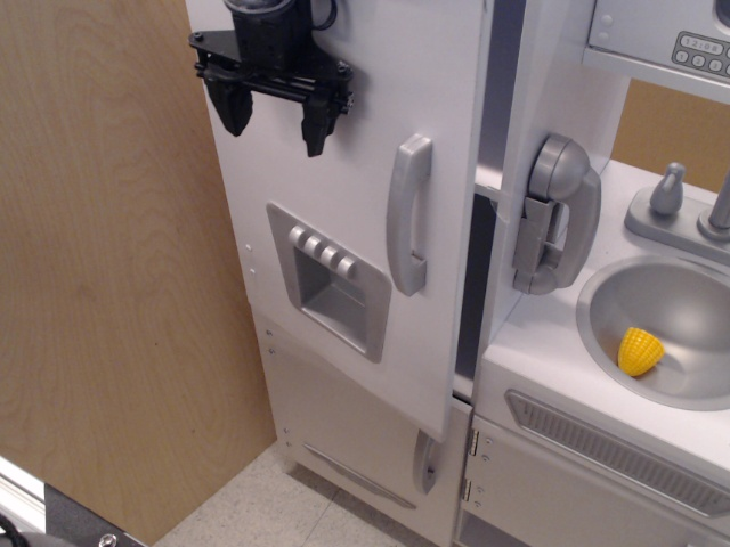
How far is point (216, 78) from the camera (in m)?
0.42
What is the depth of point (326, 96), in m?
0.41
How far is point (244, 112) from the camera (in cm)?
46.6
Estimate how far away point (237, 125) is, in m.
0.46
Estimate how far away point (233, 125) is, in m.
0.46
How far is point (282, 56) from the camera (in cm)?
39.6
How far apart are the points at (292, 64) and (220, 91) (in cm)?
5.3
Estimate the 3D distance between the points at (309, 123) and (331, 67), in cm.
3.8
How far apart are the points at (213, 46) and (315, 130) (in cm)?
7.8
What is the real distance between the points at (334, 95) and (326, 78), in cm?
1.9
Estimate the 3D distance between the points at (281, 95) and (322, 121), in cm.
3.2
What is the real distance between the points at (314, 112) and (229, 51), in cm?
6.1
